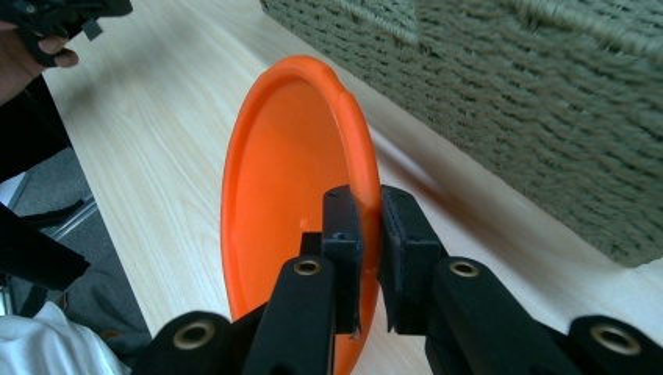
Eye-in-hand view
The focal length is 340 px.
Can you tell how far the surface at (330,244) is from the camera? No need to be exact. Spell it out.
seventy-five millimetres
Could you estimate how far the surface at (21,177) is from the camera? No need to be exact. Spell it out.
one thousand five hundred eighty-five millimetres
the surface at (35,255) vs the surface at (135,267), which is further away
the surface at (35,255)
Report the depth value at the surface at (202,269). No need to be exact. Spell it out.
two hundred fifty-three millimetres
